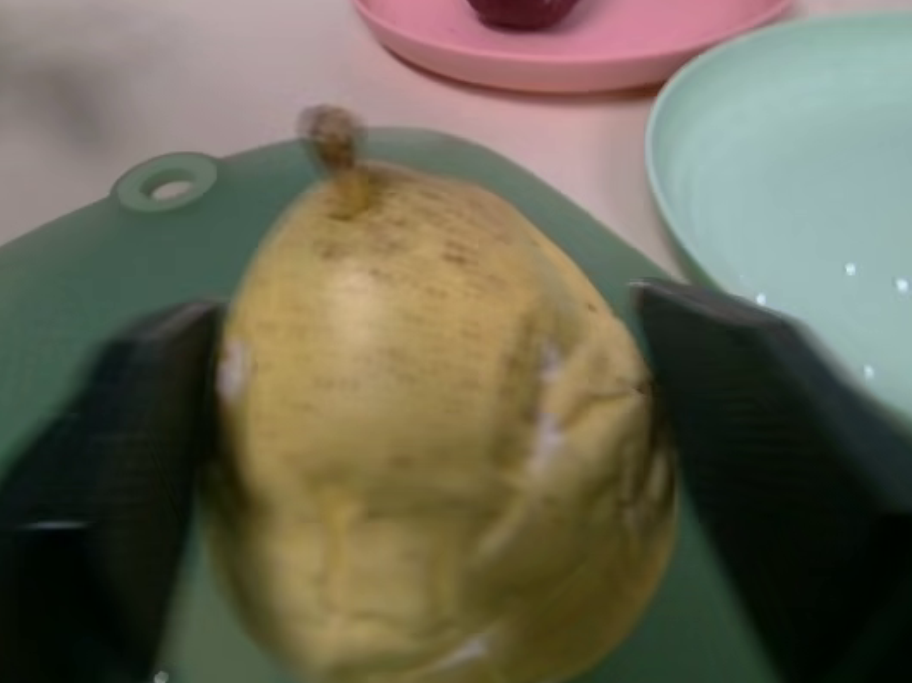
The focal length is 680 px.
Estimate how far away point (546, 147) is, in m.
0.238
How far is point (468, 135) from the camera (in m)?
0.248
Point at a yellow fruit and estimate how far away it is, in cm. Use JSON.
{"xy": [437, 413], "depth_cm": 6.9}
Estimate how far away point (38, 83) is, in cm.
31.5
